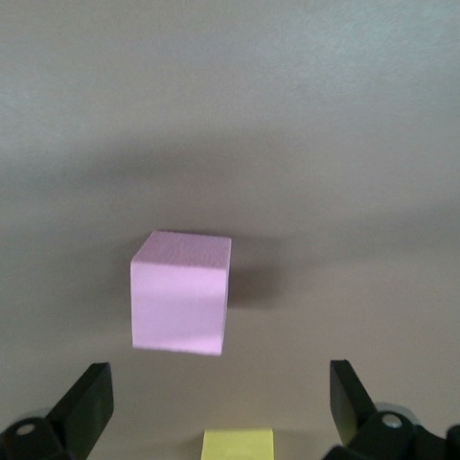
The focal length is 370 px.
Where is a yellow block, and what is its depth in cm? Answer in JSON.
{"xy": [238, 445], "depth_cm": 32.9}
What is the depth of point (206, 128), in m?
0.251
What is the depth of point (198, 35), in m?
0.233
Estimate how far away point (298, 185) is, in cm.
26.3
